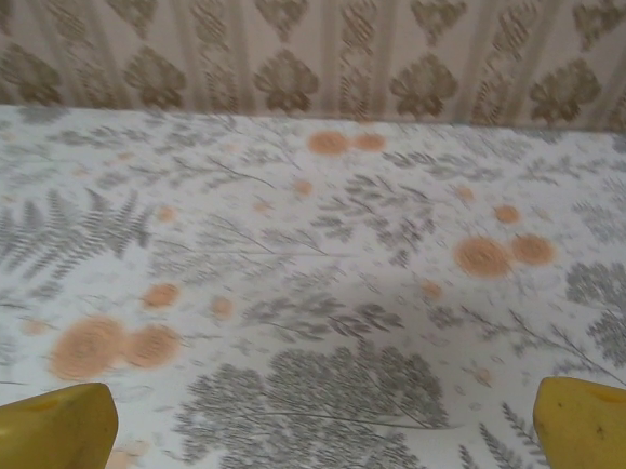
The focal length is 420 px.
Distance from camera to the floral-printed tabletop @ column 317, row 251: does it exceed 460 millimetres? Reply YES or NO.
NO
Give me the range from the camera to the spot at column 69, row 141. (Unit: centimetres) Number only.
42.2
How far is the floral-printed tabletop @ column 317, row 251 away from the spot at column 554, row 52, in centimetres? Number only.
29.9
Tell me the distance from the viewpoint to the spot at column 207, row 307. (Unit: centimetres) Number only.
29.3
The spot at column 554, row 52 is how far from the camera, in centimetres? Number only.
39.3
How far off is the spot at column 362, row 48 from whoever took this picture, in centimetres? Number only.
40.8
